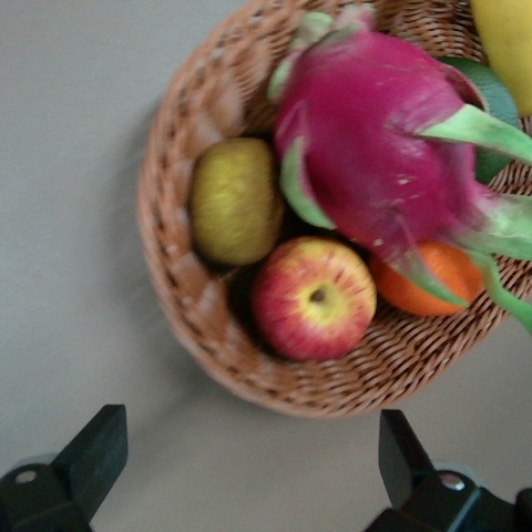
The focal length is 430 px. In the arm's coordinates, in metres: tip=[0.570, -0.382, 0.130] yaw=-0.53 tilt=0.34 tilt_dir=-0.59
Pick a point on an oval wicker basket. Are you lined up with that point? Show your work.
Oval wicker basket: pixel (214, 102)
Going straight down, the gripper lands at: (220, 379)
Offset right in the image ≈ 0.004 m
Offset up in the image ≈ 0.144 m
Image right, in the arm's axes = (cos(yaw), sin(yaw)) = (cos(-0.53), sin(-0.53)) = (0.863, -0.506)
Image up, in the arm's axes = (-sin(yaw), cos(yaw)) = (0.506, 0.863)
Move = offset right × image right + offset up × image up = 0.004 × (0.863, -0.506) + 0.144 × (0.506, 0.863) = (0.076, 0.122) m
Goal = tip + move = (0.570, -0.382) + (0.076, 0.122) = (0.646, -0.260) m
Distance to move = √(0.076² + 0.122²) = 0.144 m
Lined up (within 0.02 m)? 0.144 ≥ 0.02, so no
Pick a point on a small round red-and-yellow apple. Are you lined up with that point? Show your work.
Small round red-and-yellow apple: pixel (313, 288)
Going straight down, the gripper lands at: (220, 379)
Offset right in the image ≈ 0.050 m
Offset up in the image ≈ 0.045 m
Image right, in the arm's axes = (cos(yaw), sin(yaw)) = (cos(-0.53), sin(-0.53)) = (0.863, -0.506)
Image up, in the arm's axes = (-sin(yaw), cos(yaw)) = (0.506, 0.863)
Move = offset right × image right + offset up × image up = 0.050 × (0.863, -0.506) + 0.045 × (0.506, 0.863) = (0.066, 0.014) m
Goal = tip + move = (0.570, -0.382) + (0.066, 0.014) = (0.636, -0.368) m
Distance to move = √(0.066² + 0.014²) = 0.067 m
Lined up (within 0.02 m)? 0.067 ≥ 0.02, so no
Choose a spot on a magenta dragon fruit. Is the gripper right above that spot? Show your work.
Magenta dragon fruit: pixel (381, 128)
Going straight down, the gripper lands at: (220, 379)
Offset right in the image ≈ 0.069 m
Offset up in the image ≈ 0.122 m
Image right, in the arm's axes = (cos(yaw), sin(yaw)) = (cos(-0.53), sin(-0.53)) = (0.863, -0.506)
Image up, in the arm's axes = (-sin(yaw), cos(yaw)) = (0.506, 0.863)
Move = offset right × image right + offset up × image up = 0.069 × (0.863, -0.506) + 0.122 × (0.506, 0.863) = (0.121, 0.070) m
Goal = tip + move = (0.570, -0.382) + (0.121, 0.070) = (0.691, -0.312) m
Distance to move = √(0.121² + 0.070²) = 0.140 m
Lined up (within 0.02 m)? 0.140 ≥ 0.02, so no
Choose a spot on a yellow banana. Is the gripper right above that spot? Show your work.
Yellow banana: pixel (512, 27)
Going straight down, the gripper lands at: (220, 379)
Offset right in the image ≈ 0.169 m
Offset up in the image ≈ 0.188 m
Image right, in the arm's axes = (cos(yaw), sin(yaw)) = (cos(-0.53), sin(-0.53)) = (0.863, -0.506)
Image up, in the arm's axes = (-sin(yaw), cos(yaw)) = (0.506, 0.863)
Move = offset right × image right + offset up × image up = 0.169 × (0.863, -0.506) + 0.188 × (0.506, 0.863) = (0.241, 0.077) m
Goal = tip + move = (0.570, -0.382) + (0.241, 0.077) = (0.811, -0.305) m
Distance to move = √(0.241² + 0.077²) = 0.253 m
Lined up (within 0.02 m)? 0.253 ≥ 0.02, so no
